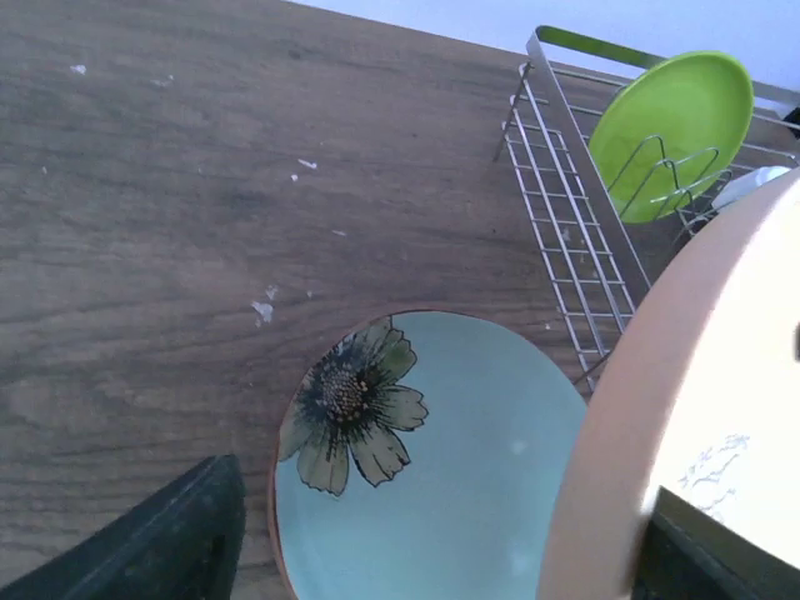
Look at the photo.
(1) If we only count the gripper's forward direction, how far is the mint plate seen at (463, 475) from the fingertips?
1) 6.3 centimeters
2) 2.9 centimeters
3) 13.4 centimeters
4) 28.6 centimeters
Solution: 3
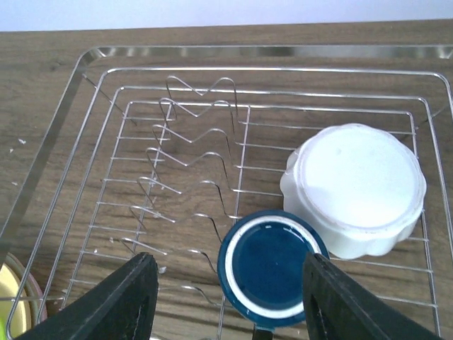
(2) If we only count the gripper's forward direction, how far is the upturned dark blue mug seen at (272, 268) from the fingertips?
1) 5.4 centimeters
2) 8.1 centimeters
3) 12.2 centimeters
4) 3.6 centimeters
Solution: 2
